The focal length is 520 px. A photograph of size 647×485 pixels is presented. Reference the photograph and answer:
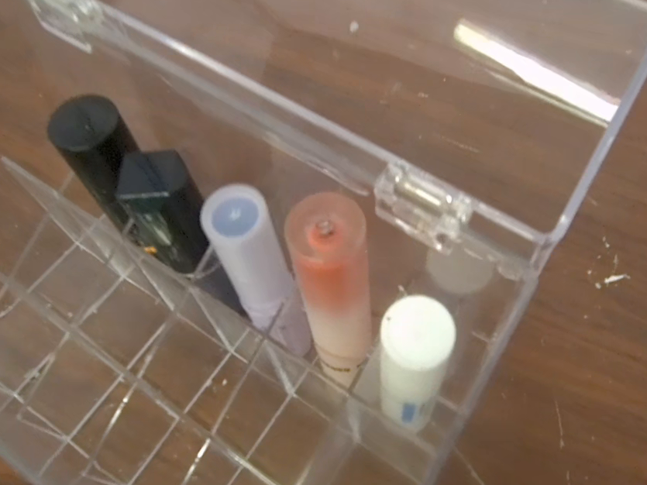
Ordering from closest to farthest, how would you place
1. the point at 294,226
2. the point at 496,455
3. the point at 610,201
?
1. the point at 294,226
2. the point at 496,455
3. the point at 610,201

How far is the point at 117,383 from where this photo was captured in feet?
0.687

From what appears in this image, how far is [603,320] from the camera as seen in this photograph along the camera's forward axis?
0.688ft

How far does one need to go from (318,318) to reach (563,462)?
0.357ft

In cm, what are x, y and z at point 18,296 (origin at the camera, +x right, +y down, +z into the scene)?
(-13.2, 2.3, 23.6)

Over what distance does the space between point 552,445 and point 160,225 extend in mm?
157

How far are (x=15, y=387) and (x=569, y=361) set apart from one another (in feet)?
0.730

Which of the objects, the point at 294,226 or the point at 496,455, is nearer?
the point at 294,226

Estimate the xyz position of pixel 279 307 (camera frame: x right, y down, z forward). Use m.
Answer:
(-0.014, 0.021, 0.180)

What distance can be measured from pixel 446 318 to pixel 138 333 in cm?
13.6

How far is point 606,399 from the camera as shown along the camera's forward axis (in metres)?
0.192

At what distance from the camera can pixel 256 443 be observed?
19.3 cm

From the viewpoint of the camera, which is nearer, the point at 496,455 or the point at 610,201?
the point at 496,455

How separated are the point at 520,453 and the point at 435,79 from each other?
0.188m

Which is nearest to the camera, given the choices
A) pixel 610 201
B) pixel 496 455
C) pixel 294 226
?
pixel 294 226

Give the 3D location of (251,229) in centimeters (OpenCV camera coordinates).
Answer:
(-1.9, -0.3, 14.4)

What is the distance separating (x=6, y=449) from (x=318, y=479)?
0.118 meters

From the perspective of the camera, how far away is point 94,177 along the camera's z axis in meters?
0.165

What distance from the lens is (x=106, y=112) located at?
0.164 metres

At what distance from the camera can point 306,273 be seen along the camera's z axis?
139 mm

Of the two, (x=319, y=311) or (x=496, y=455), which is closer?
(x=319, y=311)

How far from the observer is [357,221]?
136 mm

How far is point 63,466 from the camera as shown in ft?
0.639
